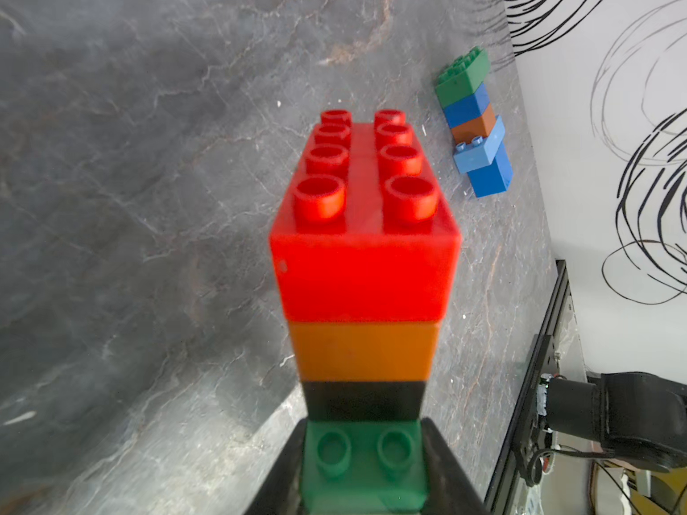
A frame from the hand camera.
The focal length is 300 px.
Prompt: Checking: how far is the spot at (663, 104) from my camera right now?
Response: Roughly 16.2 in from the viewpoint.

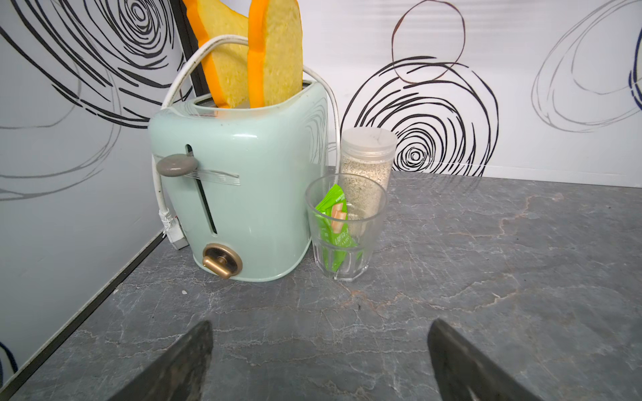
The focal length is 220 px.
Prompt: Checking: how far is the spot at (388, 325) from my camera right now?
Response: Roughly 8.5 in from the viewpoint.

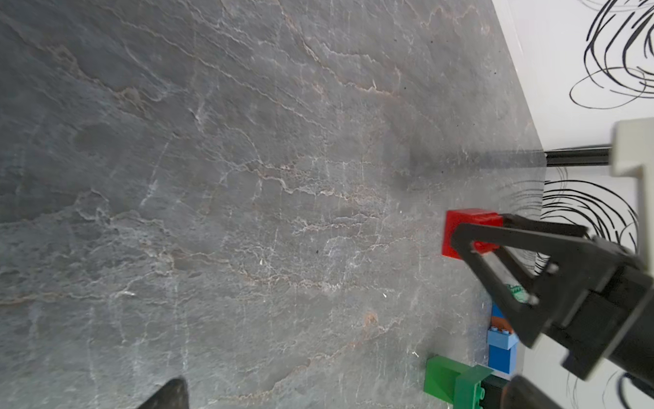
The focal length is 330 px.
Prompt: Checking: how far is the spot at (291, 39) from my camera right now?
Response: Roughly 7.8 in from the viewpoint.

